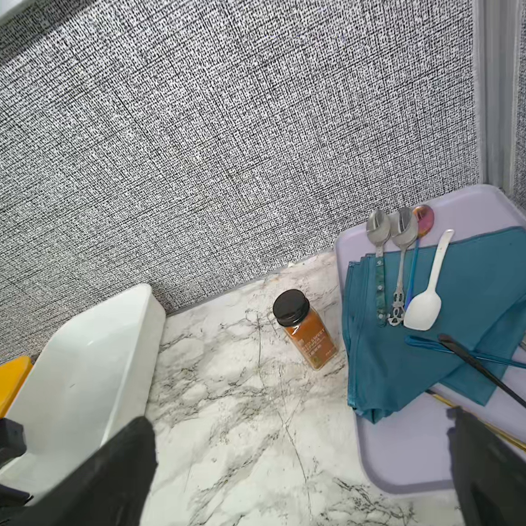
Which way, left or right, should the spice jar be dragged across the image to reach the teal cloth @ (490, 283)?
Answer: Right
Fingers open to 8 centimeters. Is the spice jar too wide for them? Answer yes or no.
Answer: No
